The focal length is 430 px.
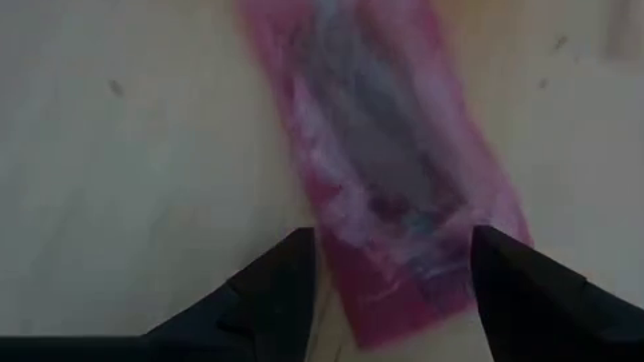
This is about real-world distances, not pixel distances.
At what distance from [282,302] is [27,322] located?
0.228ft

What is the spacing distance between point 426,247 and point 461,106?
4.4cm

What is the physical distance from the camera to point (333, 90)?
0.404 ft

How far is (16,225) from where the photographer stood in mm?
110

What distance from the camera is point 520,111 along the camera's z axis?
12.8 centimetres

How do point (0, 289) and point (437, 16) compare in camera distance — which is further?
point (437, 16)

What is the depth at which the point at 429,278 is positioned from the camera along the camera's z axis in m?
0.114

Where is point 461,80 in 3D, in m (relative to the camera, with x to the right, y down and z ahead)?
(0.042, -0.030, 0.129)

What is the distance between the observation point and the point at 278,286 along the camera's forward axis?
75 mm

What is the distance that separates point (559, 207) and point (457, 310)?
4.3 cm

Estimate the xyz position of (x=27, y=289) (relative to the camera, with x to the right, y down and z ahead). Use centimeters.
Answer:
(-7.0, 2.6, 10.7)

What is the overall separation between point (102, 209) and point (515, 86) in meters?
0.122

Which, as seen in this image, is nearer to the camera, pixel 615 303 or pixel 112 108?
pixel 615 303

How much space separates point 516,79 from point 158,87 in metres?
0.105

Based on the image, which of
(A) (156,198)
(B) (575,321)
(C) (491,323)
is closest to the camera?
(B) (575,321)

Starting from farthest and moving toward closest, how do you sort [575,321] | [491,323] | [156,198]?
[156,198] > [491,323] > [575,321]

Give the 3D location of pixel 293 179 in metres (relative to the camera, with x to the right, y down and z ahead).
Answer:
(-0.008, 0.000, 0.118)

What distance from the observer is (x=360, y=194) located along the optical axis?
0.117 metres

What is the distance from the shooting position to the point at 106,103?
11.9cm

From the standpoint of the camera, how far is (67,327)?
10.6 cm

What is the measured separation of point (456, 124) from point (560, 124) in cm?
3.4

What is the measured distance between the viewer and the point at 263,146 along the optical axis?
4.71 inches

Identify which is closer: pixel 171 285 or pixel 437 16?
pixel 171 285
